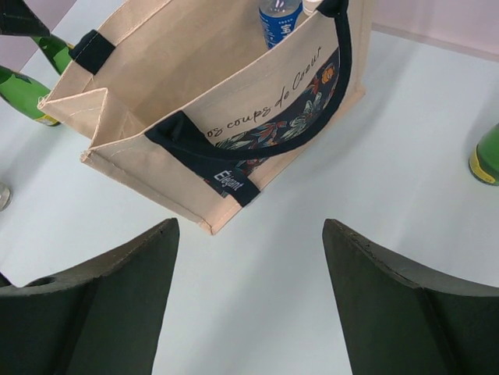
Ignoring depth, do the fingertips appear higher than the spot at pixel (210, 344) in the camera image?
yes
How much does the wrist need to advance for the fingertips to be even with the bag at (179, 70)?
29.4 cm
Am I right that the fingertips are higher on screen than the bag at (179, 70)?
no
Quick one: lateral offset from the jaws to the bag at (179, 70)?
9.6 cm to the left
